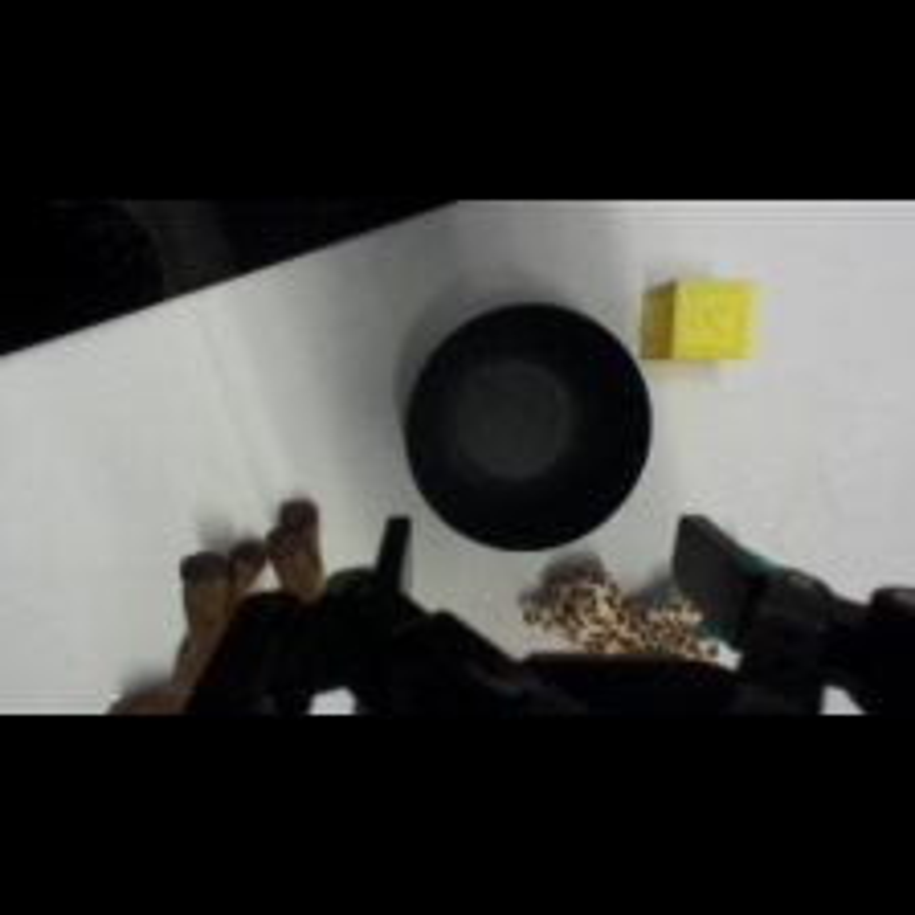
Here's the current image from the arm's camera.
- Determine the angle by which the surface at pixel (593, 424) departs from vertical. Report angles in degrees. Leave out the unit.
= 37
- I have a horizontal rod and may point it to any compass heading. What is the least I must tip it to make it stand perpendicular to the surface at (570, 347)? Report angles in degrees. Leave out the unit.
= 27
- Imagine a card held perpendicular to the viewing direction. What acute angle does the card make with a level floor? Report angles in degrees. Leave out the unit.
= 9
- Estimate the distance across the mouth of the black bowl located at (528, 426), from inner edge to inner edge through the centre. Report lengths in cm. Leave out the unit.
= 16.6
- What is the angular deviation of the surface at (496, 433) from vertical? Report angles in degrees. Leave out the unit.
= 89
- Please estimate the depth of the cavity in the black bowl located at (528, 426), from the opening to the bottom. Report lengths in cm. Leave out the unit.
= 5.6
